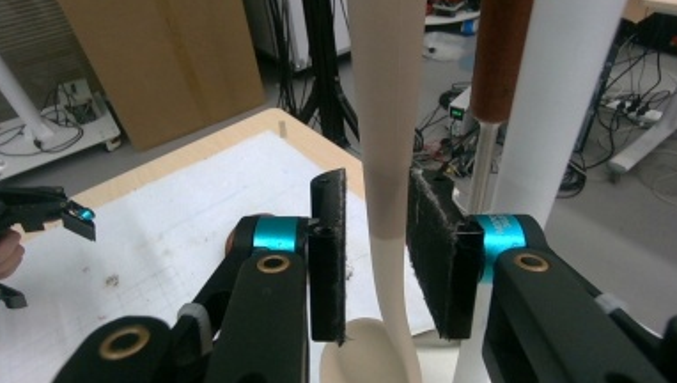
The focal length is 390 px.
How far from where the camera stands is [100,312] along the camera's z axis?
1.531 ft

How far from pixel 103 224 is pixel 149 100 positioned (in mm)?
1424

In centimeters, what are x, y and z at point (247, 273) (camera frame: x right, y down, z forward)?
(-1.5, 1.4, 6.5)

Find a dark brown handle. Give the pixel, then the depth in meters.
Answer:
[504,46], 0.118 meters

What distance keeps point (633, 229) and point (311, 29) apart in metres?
1.298

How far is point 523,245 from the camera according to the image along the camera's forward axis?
78 mm

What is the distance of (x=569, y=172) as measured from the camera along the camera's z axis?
4.903 ft

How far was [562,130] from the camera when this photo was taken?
0.347 ft

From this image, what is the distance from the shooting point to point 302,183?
612mm

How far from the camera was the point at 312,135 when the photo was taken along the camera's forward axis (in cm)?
73.9

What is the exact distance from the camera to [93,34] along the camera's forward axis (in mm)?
1573

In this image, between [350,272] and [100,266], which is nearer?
[350,272]

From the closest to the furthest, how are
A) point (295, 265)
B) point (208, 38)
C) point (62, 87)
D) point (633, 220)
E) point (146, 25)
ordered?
point (295, 265)
point (633, 220)
point (146, 25)
point (208, 38)
point (62, 87)

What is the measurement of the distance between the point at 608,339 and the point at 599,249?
1426mm

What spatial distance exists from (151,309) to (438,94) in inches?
75.73

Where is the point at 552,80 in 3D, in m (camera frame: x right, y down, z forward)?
(0.055, -0.029, 0.099)

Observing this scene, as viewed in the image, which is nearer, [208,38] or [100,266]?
[100,266]

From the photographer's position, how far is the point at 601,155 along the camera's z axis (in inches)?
60.99
